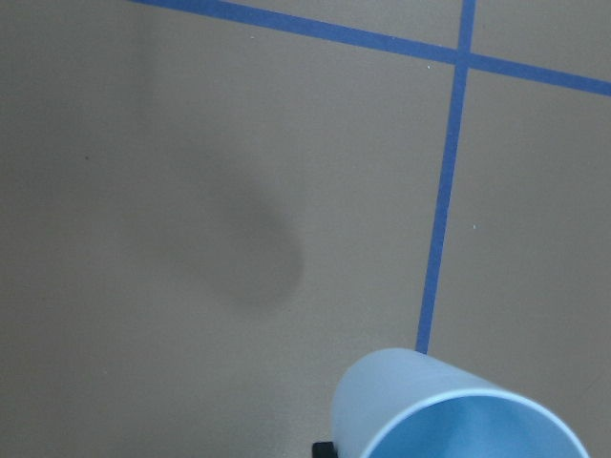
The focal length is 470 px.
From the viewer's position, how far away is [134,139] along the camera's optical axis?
0.268 m

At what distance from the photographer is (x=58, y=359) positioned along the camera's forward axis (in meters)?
0.272

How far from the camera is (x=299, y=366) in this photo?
312 mm

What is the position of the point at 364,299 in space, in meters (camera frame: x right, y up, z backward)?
(0.012, -0.048, -0.319)

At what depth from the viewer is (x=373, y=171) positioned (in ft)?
1.014

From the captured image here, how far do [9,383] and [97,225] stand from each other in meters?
0.104

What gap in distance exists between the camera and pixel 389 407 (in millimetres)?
181

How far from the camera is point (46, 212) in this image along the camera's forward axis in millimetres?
261

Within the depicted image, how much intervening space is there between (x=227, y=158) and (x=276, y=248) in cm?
6.3

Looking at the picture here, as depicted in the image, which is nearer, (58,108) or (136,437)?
(58,108)

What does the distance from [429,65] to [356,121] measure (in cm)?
6.3

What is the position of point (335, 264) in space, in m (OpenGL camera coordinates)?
(-0.007, -0.024, -0.310)

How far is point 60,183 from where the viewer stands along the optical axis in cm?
26.1

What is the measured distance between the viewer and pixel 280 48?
0.283 m

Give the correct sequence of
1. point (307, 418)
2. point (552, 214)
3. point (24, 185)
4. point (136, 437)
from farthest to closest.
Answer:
point (552, 214) → point (307, 418) → point (136, 437) → point (24, 185)

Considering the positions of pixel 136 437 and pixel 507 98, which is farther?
pixel 507 98

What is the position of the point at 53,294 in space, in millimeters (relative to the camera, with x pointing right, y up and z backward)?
(-168, -38, -267)

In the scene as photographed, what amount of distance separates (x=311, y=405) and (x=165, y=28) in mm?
254

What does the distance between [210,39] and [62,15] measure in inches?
3.07

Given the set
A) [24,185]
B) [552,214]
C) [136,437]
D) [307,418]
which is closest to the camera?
[24,185]

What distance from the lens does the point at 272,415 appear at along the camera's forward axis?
0.311m

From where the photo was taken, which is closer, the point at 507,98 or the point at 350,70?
the point at 350,70

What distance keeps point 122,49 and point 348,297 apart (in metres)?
0.203
